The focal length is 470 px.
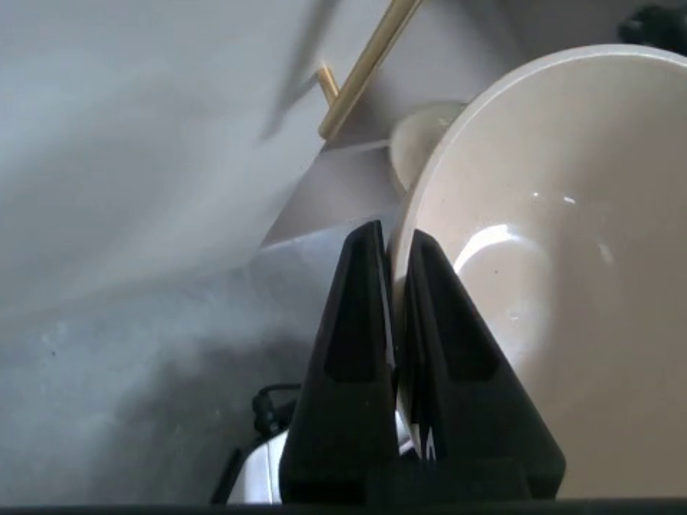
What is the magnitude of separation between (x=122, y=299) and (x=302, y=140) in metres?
0.410

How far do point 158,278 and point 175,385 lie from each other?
0.219 m

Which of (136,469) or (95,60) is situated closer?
(95,60)

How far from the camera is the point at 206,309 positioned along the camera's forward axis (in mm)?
773

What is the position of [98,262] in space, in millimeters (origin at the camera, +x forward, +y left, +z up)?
(433, 224, -5)

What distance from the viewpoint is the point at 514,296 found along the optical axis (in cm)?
18.2

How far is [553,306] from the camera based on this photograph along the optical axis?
0.609ft

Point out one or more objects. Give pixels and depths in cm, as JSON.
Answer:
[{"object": "bowl", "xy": [616, 286], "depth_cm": 18.1}]

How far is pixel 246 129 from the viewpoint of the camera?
0.981 ft

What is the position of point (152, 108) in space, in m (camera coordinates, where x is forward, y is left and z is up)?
(0.235, 0.094, 0.074)

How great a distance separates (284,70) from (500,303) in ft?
0.550

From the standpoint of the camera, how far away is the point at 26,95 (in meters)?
0.191

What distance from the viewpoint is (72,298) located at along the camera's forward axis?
519 mm

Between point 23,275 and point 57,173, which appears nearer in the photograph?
point 57,173

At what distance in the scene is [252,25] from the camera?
207mm

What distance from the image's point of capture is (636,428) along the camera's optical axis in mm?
165

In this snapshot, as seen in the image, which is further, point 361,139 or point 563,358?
point 361,139

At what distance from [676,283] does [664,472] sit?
6.8cm
